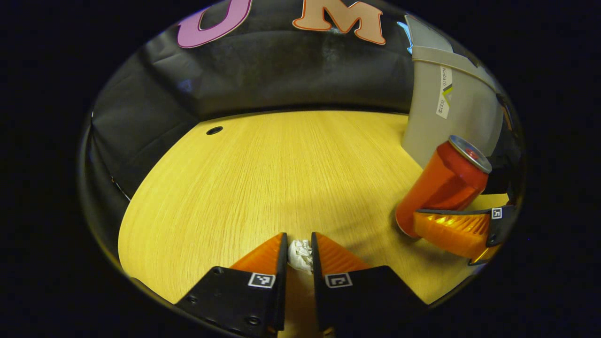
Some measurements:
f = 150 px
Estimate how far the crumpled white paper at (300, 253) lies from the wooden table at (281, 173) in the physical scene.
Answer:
5.5 in.
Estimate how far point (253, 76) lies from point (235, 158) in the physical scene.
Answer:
11.3 in.
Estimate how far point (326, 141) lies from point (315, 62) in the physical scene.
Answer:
10.9 in.
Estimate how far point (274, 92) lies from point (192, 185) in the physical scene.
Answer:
14.1 in.
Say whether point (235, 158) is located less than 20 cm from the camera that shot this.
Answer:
No.
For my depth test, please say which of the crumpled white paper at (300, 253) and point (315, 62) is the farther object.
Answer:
Point (315, 62).
